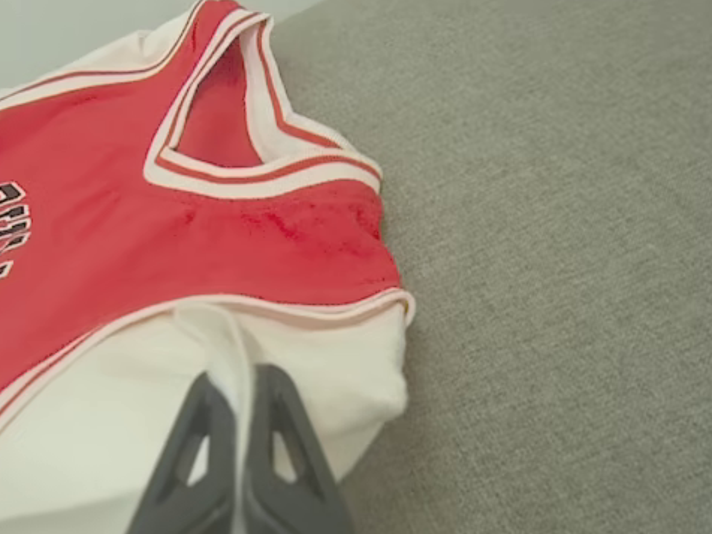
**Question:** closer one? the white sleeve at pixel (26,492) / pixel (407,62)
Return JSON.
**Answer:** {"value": "white sleeve at pixel (26,492)"}

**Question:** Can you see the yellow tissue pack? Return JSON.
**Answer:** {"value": false}

